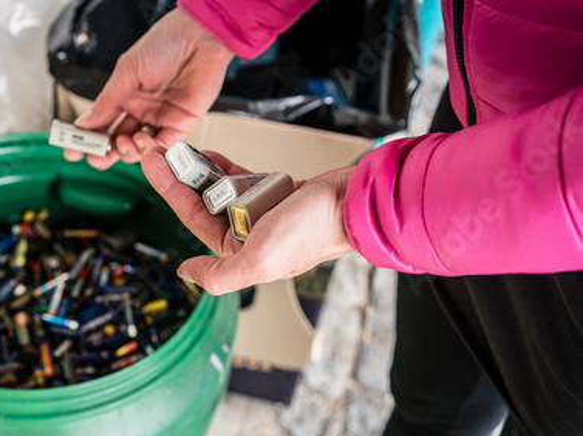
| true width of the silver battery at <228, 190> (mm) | 21 |
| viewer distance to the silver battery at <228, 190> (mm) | 942 |
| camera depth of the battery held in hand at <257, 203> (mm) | 922 |
